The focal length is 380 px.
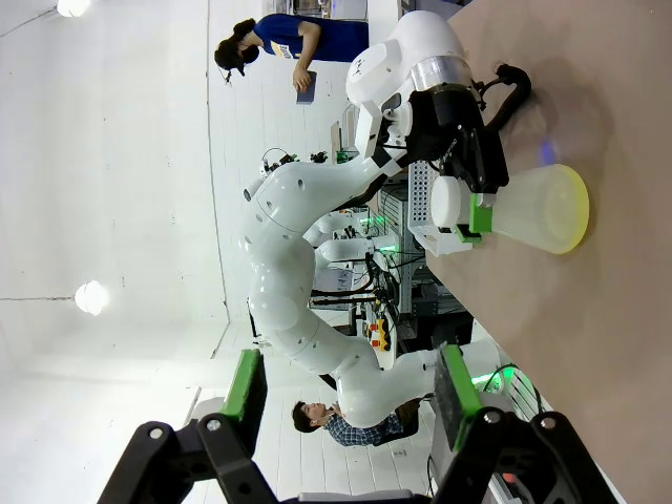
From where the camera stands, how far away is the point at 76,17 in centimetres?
290.8

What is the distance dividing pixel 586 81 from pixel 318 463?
9.374 ft

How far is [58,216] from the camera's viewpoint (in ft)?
11.705

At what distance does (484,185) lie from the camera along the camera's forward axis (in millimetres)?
324

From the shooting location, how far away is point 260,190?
1.974 feet

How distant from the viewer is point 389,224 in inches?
82.00

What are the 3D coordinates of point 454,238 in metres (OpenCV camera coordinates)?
(0.214, -0.038, 0.678)

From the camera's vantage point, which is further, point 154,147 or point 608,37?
point 154,147

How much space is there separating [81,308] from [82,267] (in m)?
0.491

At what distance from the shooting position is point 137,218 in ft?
12.492

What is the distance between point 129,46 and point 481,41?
4.089 m

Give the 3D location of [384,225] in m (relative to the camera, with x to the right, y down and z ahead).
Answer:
(0.266, -0.195, 2.148)

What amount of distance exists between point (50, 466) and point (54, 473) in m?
0.082

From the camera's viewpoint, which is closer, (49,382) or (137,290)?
(49,382)

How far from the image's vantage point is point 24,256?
353.7cm

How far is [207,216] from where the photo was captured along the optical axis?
3968mm

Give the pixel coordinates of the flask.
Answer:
(539,210)

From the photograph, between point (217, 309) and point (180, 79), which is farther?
point (217, 309)
